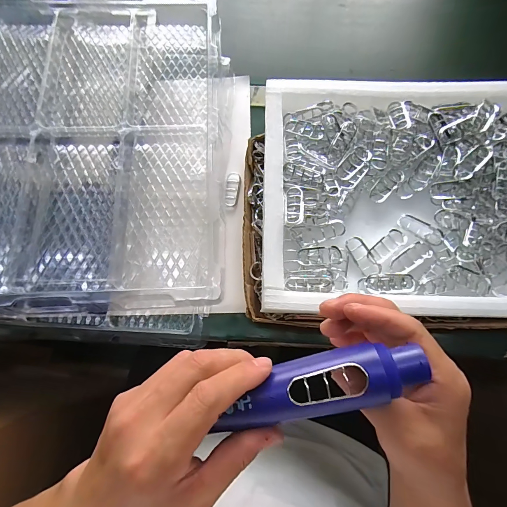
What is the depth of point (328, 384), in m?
0.191
